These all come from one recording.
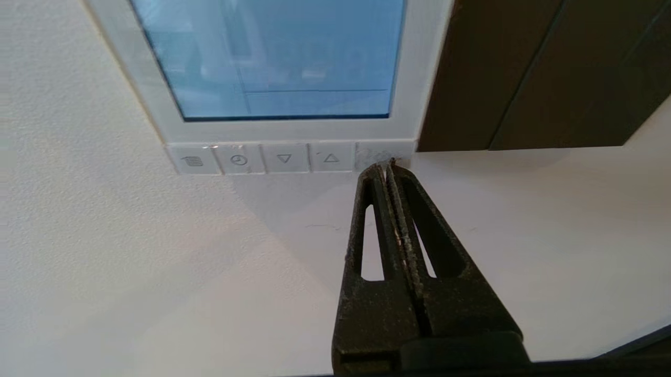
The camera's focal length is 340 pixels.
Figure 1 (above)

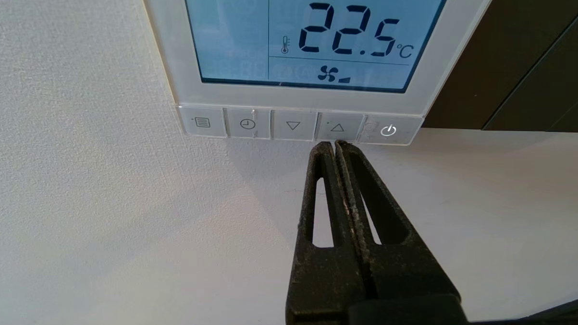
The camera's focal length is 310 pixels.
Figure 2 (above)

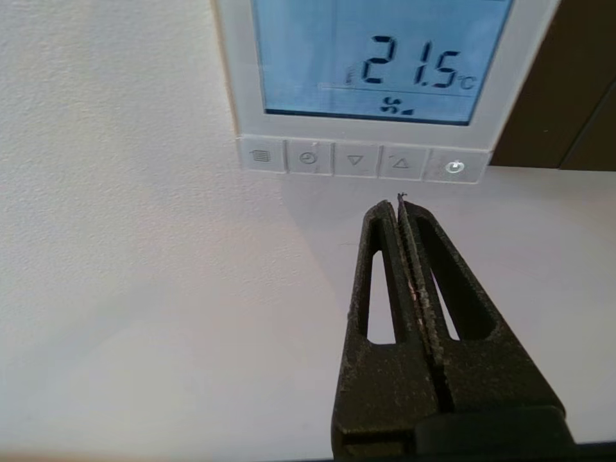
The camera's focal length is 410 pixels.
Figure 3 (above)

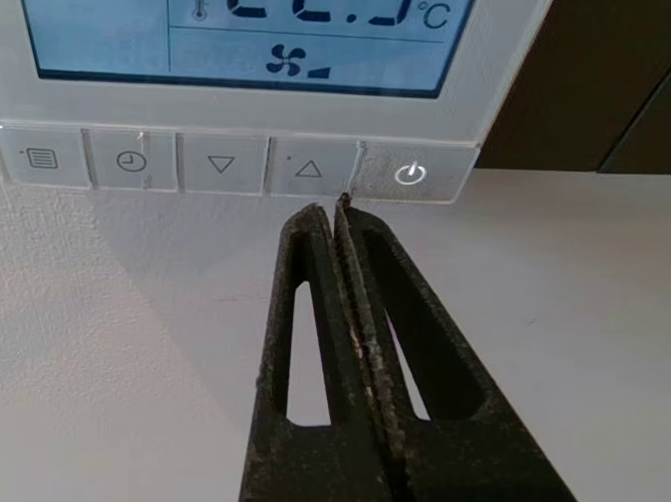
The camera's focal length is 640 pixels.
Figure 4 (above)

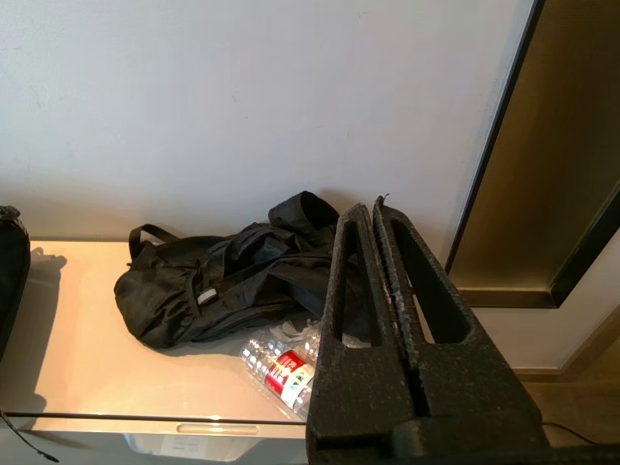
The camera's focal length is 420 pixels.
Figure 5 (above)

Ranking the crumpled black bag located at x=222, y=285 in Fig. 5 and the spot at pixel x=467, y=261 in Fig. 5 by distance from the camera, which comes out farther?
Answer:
The spot at pixel x=467, y=261 in Fig. 5 is the farther one.
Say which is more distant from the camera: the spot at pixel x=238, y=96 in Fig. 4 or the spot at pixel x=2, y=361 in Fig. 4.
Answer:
The spot at pixel x=2, y=361 in Fig. 4 is further away.
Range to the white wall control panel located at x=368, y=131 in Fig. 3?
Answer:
The white wall control panel located at x=368, y=131 in Fig. 3 sits about 13.2 centimetres away.
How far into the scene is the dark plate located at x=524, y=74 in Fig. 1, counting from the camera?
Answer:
The dark plate located at x=524, y=74 in Fig. 1 sits about 9.8 centimetres away.
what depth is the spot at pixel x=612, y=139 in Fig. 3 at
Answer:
It's about 13.4 centimetres away.
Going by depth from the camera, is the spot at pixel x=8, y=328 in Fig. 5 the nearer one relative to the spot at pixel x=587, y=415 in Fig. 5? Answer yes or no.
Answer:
Yes
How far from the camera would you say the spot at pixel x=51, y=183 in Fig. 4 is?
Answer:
Somewhere near 10.3 centimetres.
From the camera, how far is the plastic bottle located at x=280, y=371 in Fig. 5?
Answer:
The camera is 61.7 centimetres from the plastic bottle located at x=280, y=371 in Fig. 5.
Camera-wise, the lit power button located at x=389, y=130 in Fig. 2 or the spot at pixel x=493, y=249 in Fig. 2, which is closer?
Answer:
The lit power button located at x=389, y=130 in Fig. 2 is in front.
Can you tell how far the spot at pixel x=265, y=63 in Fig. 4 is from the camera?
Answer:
Depth: 9.3 centimetres.
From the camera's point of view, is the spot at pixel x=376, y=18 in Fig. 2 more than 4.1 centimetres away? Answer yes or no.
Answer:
Yes
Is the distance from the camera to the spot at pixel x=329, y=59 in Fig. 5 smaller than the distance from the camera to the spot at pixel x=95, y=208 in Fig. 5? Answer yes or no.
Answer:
Yes
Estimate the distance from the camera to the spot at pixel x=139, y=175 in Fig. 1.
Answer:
It's roughly 14.9 centimetres from the lens.
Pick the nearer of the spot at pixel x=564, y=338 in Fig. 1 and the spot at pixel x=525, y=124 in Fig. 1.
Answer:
I'd say the spot at pixel x=525, y=124 in Fig. 1.
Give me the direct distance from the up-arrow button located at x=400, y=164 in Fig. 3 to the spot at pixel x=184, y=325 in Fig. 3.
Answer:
Straight line: 20.9 centimetres.
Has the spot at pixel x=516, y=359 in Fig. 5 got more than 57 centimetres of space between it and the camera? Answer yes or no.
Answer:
Yes
